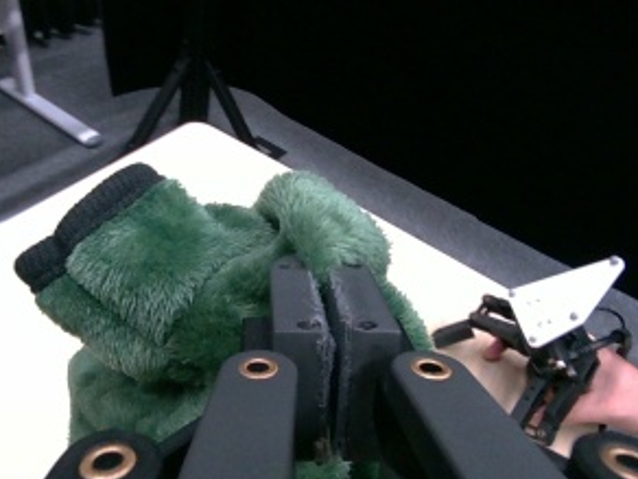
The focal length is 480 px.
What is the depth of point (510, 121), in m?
1.269
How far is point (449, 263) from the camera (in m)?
0.576
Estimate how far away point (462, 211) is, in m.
1.623
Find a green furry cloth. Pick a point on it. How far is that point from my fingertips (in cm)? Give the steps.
Where the fingertips would meet: at (313, 294), depth ≈ 11.4 cm
Green furry cloth: at (145, 276), depth ≈ 11.9 cm
Forward = object depth - fingertip depth = 11.9 - 11.4 = 0.5 cm
Right of the fingertips ≈ -4.2 cm
Down from the fingertips ≈ -0.4 cm
Total distance = sqrt(forward^2 + right^2 + down^2) = sqrt(0.5^2 + (-4.2)^2 + (-0.4)^2) = 4.2 cm
